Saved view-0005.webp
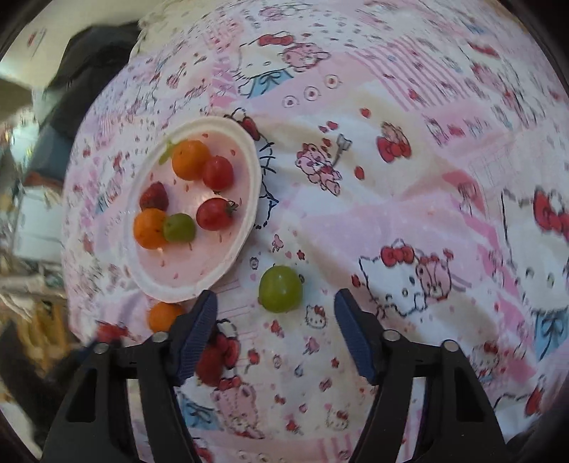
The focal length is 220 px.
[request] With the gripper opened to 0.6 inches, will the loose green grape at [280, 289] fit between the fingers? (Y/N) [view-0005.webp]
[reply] N
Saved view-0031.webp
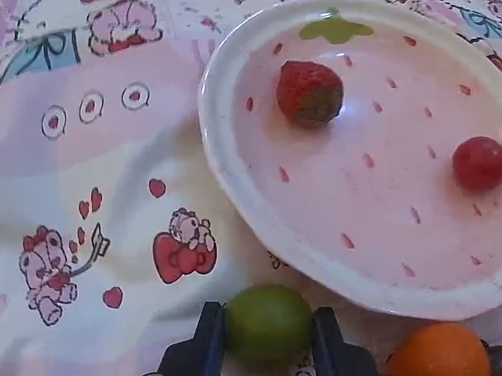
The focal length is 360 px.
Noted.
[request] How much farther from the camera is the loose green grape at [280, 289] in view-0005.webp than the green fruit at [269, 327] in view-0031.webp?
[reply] 1.2 inches
